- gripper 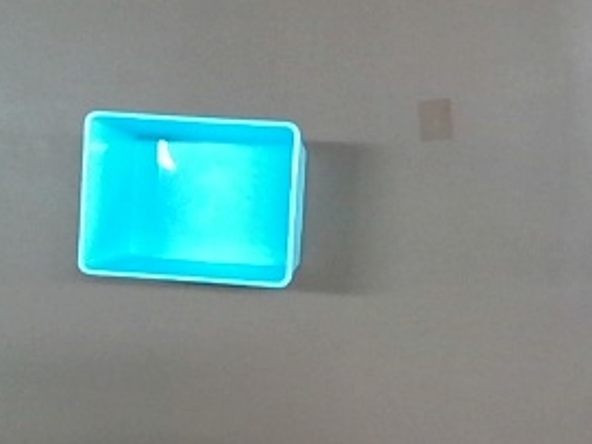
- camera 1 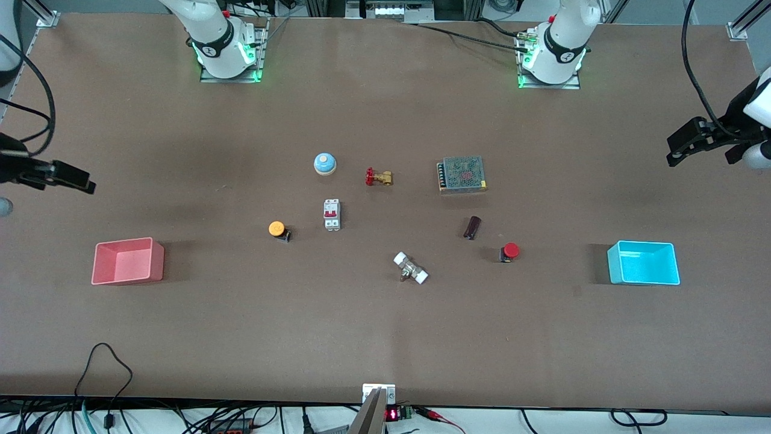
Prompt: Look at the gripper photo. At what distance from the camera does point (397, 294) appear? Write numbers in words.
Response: sixty-one centimetres

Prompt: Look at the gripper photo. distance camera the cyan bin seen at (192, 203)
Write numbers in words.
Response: sixty-four centimetres

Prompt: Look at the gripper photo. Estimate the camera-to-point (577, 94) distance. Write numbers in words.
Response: fifty-nine centimetres

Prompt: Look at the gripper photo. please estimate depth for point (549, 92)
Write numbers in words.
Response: fifty-nine centimetres

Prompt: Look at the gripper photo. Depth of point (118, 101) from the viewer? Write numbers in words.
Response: sixty-five centimetres

